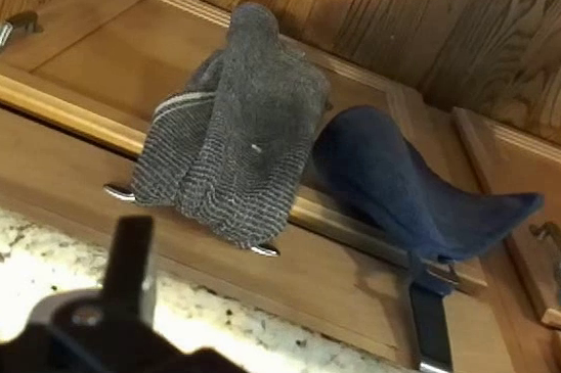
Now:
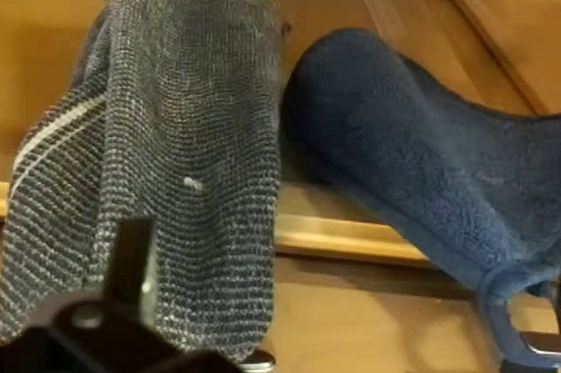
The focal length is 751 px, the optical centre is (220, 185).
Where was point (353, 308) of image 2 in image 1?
[332, 250]
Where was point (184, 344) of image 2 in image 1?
[235, 217]
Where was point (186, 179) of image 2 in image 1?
[253, 145]
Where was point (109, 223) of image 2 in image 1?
[207, 148]
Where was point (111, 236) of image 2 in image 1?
[210, 149]
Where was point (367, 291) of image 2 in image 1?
[342, 247]
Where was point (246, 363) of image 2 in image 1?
[263, 247]
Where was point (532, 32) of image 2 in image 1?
[510, 167]
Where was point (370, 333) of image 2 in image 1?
[338, 263]
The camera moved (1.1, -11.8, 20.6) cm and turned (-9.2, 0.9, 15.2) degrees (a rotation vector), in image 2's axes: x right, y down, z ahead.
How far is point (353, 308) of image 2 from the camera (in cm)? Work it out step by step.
Match in image 1: (332, 250)
Lens distortion: small
With the camera's turn undone = (332, 250) rotated by (9.2, -0.9, -15.2) degrees = (317, 100)
Disparity in y = 100 - 308 = -208 px
Pixels from centre = 100 - 185 = -85 px
Depth = (focal length * move down - pixels from centre * move ahead) / disparity = (751 * (-11.8) - (-85) * 20.6) / (-208) = (-8861.8 - (-1751)) / (-208) = -7110.8 / (-208) = 34.2 cm
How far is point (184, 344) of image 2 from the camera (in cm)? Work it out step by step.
Match in image 1: (235, 217)
Lens distortion: small
With the camera's turn undone = (235, 217) rotated by (9.2, -0.9, -15.2) degrees = (215, 94)
Disparity in y = 94 - 344 = -250 px
Pixels from centre = 94 - 185 = -91 px
Depth = (focal length * move down - pixels from centre * move ahead) / disparity = (751 * (-11.8) - (-91) * 20.6) / (-250) = (-8861.8 - (-1874.6)) / (-250) = -6987.2 / (-250) = 27.9 cm
